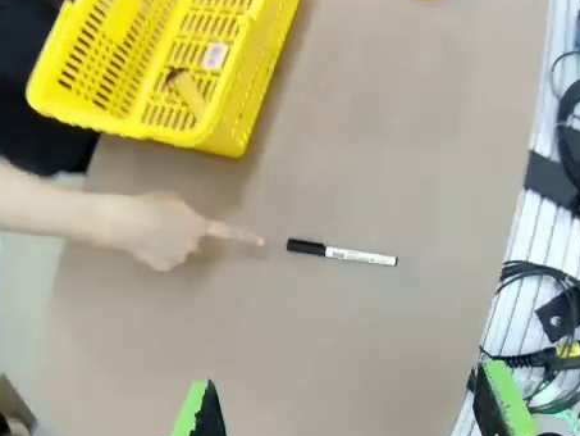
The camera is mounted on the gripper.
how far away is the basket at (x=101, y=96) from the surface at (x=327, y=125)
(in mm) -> 314
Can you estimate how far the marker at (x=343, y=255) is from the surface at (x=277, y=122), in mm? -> 203
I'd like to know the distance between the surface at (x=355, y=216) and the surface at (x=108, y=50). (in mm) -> 404
